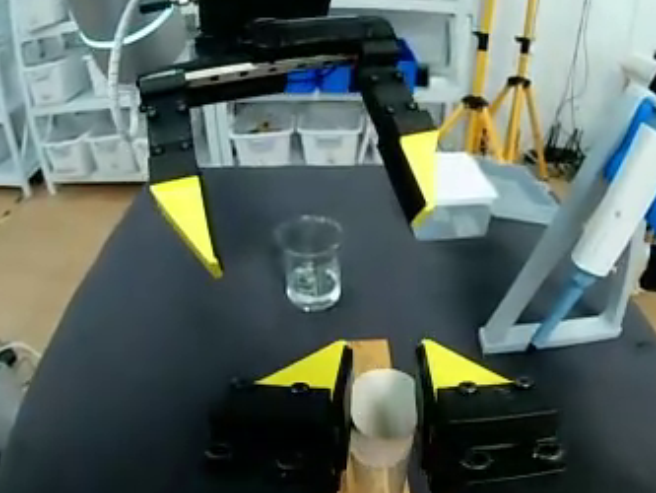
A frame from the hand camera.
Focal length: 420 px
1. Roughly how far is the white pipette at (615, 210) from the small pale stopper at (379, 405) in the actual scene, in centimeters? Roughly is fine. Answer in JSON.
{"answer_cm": 20}
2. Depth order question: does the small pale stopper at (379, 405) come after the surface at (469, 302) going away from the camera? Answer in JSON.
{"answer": false}
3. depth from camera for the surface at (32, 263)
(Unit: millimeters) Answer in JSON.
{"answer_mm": 1640}
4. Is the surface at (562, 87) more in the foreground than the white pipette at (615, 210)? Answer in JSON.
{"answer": false}
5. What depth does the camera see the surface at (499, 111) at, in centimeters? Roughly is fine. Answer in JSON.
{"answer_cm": 219}
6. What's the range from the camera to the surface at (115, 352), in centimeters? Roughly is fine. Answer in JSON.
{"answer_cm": 39}
